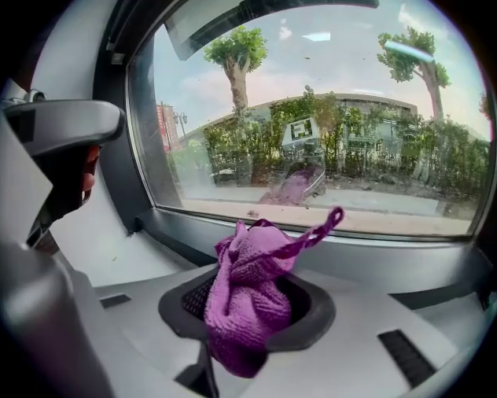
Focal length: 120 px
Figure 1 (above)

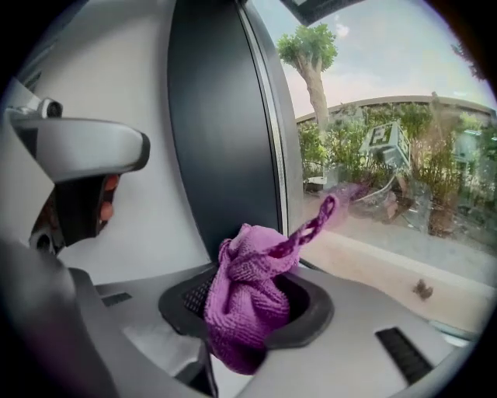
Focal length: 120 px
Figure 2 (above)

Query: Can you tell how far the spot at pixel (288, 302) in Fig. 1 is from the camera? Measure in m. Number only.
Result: 0.061
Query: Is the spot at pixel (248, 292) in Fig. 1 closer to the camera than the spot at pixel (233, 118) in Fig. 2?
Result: Yep.
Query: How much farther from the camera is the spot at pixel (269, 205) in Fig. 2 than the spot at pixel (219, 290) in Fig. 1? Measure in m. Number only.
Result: 0.095
